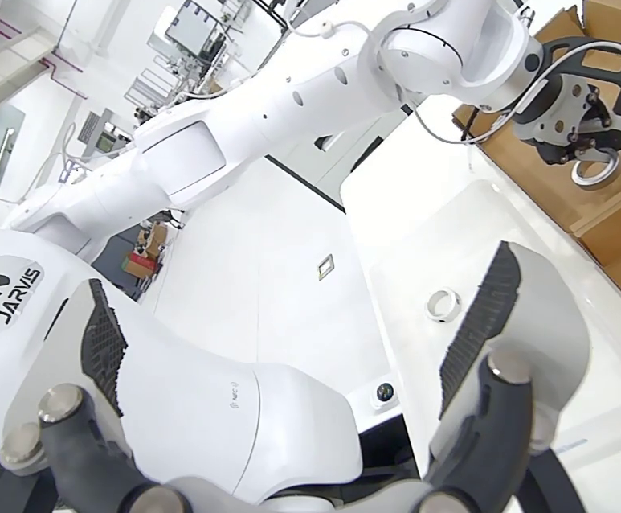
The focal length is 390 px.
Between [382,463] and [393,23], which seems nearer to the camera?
[393,23]

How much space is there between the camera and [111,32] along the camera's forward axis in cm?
509.0

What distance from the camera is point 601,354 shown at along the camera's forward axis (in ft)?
1.206

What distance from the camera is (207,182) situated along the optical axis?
0.452 meters

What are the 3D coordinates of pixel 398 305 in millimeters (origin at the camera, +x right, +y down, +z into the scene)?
(131, 81, 621)

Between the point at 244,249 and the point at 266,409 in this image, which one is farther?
the point at 244,249

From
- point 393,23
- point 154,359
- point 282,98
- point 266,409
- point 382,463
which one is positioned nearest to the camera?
point 393,23

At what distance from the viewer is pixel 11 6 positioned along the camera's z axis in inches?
197.07

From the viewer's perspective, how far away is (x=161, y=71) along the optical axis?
499.7 cm

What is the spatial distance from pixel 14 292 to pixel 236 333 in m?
2.664

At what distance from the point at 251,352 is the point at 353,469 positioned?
2193 mm

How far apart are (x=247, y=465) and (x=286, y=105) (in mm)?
423

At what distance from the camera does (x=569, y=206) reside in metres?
0.466

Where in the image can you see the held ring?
(594, 170)

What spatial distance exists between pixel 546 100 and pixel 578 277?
0.194 m

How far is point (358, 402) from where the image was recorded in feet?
3.439

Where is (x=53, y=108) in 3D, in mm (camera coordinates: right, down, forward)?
(-3811, -2159, 5463)

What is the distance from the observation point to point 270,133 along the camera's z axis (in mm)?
414
